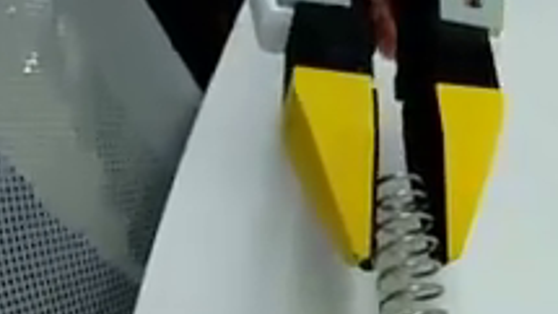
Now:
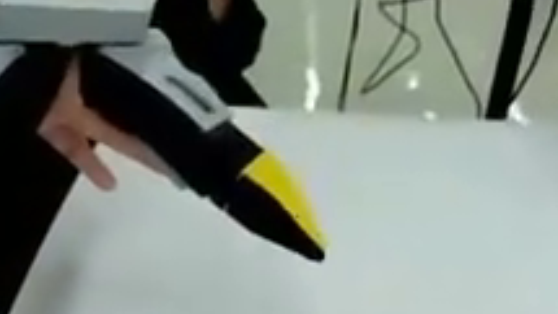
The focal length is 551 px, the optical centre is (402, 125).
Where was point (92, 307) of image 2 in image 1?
hidden
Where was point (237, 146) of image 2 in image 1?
moved
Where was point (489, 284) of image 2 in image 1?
out of view
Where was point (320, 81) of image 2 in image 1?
out of view
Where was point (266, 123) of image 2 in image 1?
out of view
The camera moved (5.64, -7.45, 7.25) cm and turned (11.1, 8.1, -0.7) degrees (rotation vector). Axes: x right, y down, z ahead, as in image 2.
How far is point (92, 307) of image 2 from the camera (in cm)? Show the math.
Same point in image 1: hidden, so can't triangulate
Estimated depth ≈ 26.1 cm
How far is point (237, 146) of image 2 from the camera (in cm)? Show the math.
Same point in image 1: it moved, so can't triangulate
Estimated depth ≈ 22.1 cm
